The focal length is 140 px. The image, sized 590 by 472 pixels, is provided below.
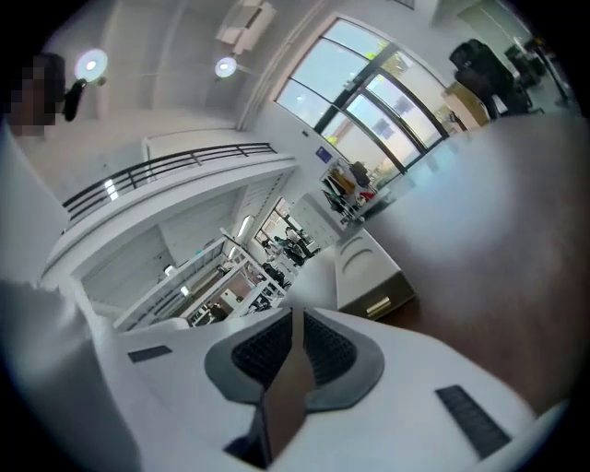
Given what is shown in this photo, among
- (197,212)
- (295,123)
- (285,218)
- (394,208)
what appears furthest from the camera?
(285,218)

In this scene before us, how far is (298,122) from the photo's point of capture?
3399mm

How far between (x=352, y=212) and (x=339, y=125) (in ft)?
8.256

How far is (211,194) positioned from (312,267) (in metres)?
2.184

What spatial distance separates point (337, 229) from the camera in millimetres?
4460

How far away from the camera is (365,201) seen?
3451 millimetres

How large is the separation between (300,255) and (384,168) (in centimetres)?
421.9

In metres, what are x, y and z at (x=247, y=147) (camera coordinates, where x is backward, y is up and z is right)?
(-3.451, 2.604, -1.445)

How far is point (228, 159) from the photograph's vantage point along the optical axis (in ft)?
9.389

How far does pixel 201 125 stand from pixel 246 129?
1631mm

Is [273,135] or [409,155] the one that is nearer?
[409,155]

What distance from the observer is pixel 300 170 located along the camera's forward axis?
416.2 cm

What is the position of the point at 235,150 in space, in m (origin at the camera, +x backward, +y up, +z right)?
(-3.078, 2.252, -1.611)

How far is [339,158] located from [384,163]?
129.3cm

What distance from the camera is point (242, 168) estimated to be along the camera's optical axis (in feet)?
8.385

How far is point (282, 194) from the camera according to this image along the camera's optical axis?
16.060 feet

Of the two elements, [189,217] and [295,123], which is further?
[295,123]

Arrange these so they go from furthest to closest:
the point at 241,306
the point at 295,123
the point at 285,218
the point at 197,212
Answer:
the point at 285,218, the point at 295,123, the point at 197,212, the point at 241,306

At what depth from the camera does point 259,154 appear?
3.602m

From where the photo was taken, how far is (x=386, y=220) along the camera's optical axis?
1.584 feet

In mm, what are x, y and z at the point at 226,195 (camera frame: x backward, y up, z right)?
(-2932, 968, -1650)

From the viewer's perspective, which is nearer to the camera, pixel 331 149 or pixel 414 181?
pixel 414 181

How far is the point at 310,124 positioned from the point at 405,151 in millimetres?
2804
